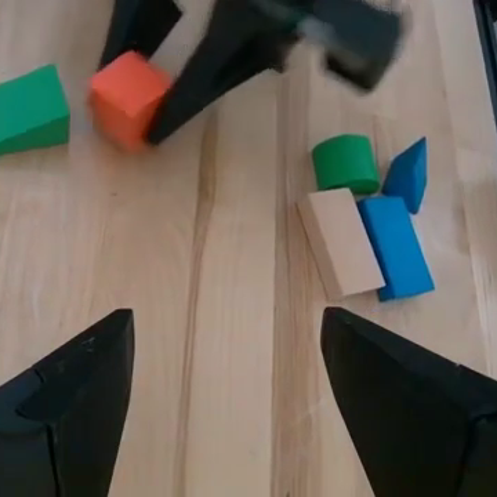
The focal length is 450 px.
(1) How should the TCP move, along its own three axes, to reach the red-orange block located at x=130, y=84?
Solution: 35 millimetres left, 58 millimetres up and 123 millimetres forward
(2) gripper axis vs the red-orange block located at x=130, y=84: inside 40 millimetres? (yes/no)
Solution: no
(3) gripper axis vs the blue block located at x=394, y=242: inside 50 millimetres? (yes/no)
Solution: no
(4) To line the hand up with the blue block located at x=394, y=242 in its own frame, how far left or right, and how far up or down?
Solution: 110 millimetres right and 26 millimetres down
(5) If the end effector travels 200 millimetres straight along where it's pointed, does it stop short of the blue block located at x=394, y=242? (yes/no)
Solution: no
